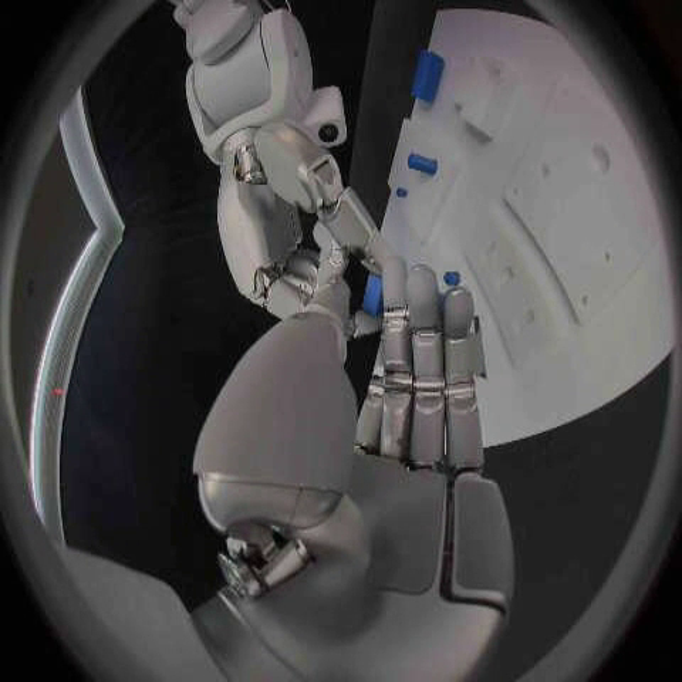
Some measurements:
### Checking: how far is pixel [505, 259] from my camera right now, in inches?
5.0 in

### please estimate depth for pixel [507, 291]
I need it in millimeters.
130 mm

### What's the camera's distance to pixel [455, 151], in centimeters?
15.8 cm

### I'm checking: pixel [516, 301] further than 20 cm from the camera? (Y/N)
N

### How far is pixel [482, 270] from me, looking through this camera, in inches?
6.2 in

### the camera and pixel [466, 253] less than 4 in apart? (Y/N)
N

